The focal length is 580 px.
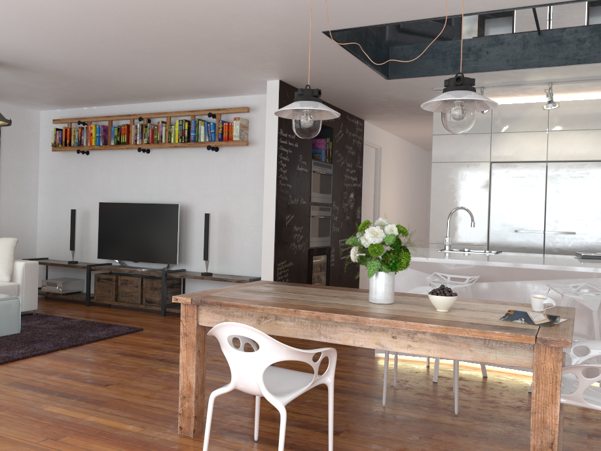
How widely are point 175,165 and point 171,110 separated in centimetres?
67

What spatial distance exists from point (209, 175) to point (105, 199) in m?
1.62

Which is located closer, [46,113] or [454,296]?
[454,296]

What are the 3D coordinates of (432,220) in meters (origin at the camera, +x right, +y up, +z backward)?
(1.49, 0.05, -6.55)

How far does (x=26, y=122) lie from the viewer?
25.4ft

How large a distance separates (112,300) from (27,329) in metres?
1.46

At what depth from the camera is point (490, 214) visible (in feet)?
20.6

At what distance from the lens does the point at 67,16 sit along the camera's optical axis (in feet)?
13.1

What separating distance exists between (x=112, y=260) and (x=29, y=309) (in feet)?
4.43

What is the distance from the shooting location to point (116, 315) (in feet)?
21.4

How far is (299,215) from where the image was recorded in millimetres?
6187

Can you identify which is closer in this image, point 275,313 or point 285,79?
point 275,313

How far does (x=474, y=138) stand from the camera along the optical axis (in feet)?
20.8

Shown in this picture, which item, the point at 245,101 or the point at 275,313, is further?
the point at 245,101

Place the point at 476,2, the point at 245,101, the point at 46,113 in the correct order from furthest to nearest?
the point at 46,113, the point at 245,101, the point at 476,2

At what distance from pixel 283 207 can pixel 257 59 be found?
1.55 m

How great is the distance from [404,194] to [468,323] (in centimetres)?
743

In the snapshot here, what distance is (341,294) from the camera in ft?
10.8

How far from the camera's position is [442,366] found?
15.4ft

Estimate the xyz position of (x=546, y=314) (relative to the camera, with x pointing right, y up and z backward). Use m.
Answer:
(1.10, -0.40, -2.60)

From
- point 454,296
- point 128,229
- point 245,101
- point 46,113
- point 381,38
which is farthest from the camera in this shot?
point 46,113

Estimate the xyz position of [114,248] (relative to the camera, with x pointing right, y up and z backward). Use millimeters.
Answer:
(-2276, -280, -7083)

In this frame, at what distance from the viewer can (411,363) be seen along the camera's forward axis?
4.75 meters
